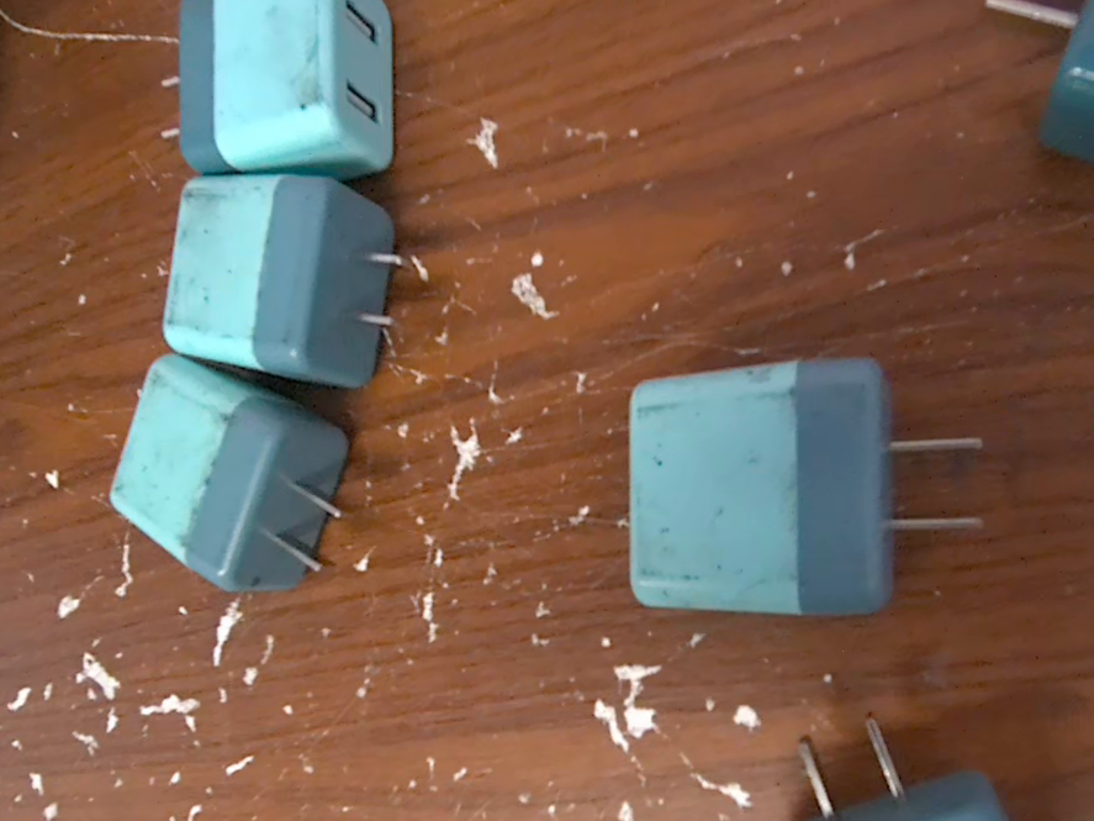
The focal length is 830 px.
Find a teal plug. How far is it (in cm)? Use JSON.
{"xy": [286, 88], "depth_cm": 19.0}
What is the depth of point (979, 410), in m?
0.160
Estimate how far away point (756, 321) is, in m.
0.176
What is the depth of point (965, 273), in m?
0.161
